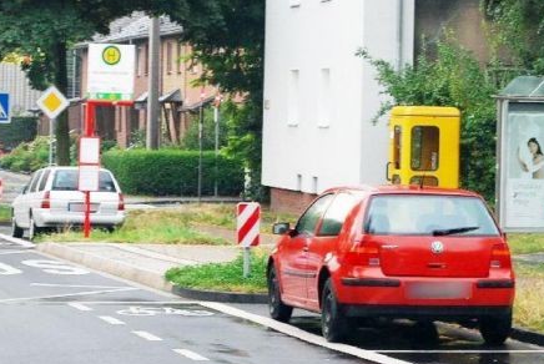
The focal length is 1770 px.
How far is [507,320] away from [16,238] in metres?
21.5

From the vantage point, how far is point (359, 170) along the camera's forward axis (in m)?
38.7

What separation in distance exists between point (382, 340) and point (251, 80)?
106ft

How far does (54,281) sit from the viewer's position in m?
24.9

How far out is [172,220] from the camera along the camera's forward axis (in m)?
39.9

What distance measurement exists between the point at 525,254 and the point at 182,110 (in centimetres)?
4721

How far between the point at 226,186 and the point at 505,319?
4297 cm

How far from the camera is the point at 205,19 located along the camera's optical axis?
146 ft

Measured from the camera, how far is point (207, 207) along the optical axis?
152ft

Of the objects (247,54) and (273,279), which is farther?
(247,54)

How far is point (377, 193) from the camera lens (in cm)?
1663

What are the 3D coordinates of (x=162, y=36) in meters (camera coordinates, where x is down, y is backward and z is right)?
(-6.43, -78.30, -4.83)

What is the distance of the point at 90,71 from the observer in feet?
129

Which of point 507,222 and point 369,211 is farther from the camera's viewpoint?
point 507,222

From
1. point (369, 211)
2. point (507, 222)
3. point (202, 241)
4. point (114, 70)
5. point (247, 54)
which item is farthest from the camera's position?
point (247, 54)

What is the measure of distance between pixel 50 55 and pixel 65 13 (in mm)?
1461

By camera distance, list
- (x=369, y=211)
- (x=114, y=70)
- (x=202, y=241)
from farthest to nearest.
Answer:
(x=114, y=70)
(x=202, y=241)
(x=369, y=211)

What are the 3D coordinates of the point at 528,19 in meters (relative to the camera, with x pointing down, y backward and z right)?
(-2.78, -30.39, 4.39)

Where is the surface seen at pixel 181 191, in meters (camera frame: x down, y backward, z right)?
(0.32, -59.93, -3.07)

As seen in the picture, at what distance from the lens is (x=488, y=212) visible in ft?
54.9

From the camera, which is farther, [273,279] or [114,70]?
[114,70]

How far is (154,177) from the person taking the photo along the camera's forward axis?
196 feet

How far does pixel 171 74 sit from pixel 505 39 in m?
48.5
